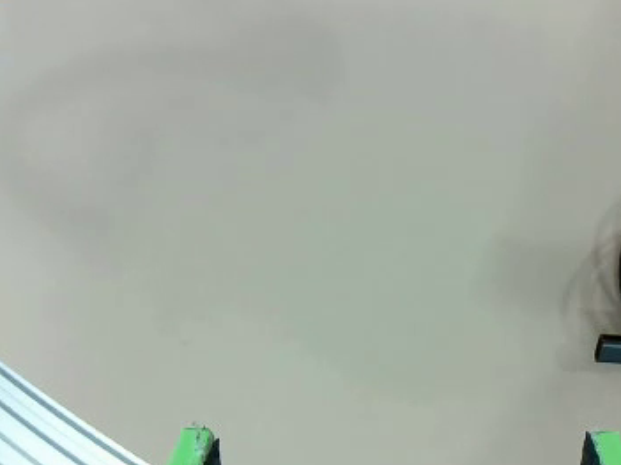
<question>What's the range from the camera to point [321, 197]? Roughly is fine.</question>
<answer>390mm</answer>
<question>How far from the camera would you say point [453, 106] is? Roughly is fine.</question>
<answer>384mm</answer>
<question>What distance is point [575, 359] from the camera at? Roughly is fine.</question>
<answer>361mm</answer>
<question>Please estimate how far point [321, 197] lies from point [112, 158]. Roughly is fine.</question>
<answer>143mm</answer>
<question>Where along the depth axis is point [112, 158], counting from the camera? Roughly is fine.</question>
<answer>412mm</answer>
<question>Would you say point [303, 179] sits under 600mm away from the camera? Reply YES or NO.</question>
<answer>YES</answer>
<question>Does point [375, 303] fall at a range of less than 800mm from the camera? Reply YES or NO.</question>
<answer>YES</answer>
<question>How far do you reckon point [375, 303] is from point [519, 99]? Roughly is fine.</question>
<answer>155mm</answer>
